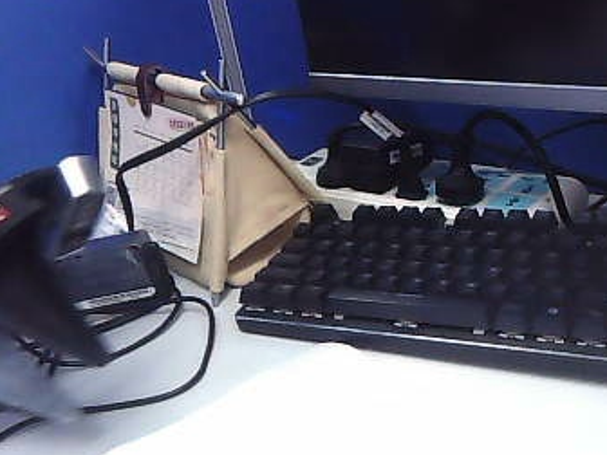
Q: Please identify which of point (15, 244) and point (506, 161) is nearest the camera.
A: I'd say point (15, 244).
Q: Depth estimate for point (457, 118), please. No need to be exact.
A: Around 26 in.
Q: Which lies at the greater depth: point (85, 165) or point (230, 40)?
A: Point (230, 40) is the farther one.
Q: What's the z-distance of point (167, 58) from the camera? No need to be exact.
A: Roughly 31 in from the viewpoint.
